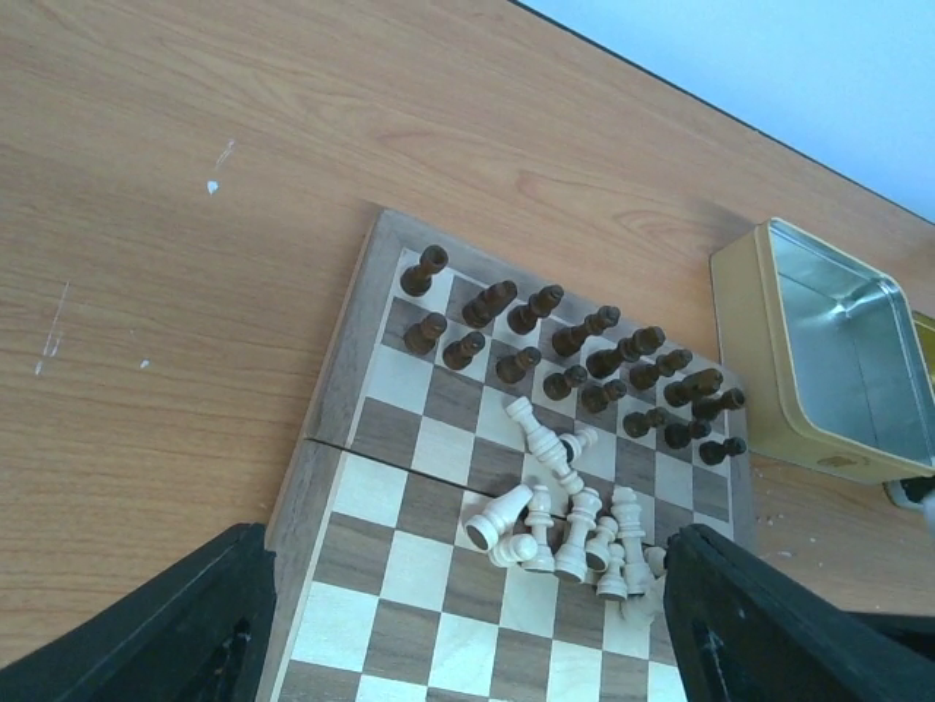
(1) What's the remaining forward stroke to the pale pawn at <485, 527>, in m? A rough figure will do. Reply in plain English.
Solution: In the pointing direction, the distance still to close between the jaws and the pale pawn at <485, 527> is 0.14 meters.
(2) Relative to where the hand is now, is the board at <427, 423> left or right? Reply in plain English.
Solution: Compared with the jaws, the board at <427, 423> is off to the left.
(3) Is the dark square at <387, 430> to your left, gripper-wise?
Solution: yes
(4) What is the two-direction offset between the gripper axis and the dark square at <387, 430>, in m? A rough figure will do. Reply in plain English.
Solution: To line the gripper up with the dark square at <387, 430> in its own frame, it should move 0.04 meters to the left and 0.08 meters down.
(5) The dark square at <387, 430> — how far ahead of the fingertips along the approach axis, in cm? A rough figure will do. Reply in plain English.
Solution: The fingertips would come level with the dark square at <387, 430> after a forward move of 17 centimeters.
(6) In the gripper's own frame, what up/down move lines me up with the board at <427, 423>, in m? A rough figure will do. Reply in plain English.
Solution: The TCP, moving up or down in the tool frame to center on the board at <427, 423>, needs to go 0.08 meters down.
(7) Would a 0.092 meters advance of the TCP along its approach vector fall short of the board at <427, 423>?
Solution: yes
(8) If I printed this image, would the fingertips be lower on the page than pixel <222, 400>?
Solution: Yes.
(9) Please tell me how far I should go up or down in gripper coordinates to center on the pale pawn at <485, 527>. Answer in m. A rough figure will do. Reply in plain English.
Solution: The up/down offset of the pale pawn at <485, 527> from the tool axis, in the tool frame, is 0.11 meters down.
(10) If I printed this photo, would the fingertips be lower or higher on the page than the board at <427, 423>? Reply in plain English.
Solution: In the photo, the fingertips appear lower than the board at <427, 423>.
